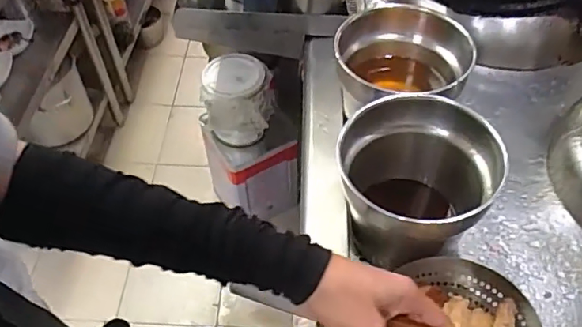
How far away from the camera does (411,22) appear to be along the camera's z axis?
3.143 ft

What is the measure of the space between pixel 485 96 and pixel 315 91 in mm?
377

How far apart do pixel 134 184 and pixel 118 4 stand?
1727 millimetres

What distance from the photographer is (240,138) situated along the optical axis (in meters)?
1.50

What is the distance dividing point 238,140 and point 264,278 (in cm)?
109.1

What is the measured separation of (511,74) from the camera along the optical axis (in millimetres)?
1145

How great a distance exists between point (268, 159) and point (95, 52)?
793 mm

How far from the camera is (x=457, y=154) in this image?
0.83 metres

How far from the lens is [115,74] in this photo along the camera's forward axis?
1.94 meters

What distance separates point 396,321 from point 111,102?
1.72 metres

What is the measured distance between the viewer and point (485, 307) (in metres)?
0.77

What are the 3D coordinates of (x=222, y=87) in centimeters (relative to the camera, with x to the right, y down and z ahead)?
(-18.7, -20.9, 141.9)

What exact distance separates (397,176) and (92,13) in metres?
1.34

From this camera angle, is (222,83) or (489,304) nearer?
(489,304)

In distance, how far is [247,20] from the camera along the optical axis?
1.13 meters

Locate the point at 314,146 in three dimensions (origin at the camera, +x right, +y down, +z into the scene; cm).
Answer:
(4.5, -3.3, 100.2)

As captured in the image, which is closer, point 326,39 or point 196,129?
point 326,39

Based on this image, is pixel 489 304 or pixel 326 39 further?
pixel 326 39

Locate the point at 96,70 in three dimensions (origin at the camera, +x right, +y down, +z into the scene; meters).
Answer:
(-0.699, -0.334, 1.864)

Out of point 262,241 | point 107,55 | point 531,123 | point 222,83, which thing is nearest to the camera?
point 262,241

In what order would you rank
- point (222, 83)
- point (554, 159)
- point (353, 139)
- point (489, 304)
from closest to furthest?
point (489, 304), point (353, 139), point (554, 159), point (222, 83)

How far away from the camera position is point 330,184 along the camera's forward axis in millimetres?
973

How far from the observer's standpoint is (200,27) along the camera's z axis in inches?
44.53
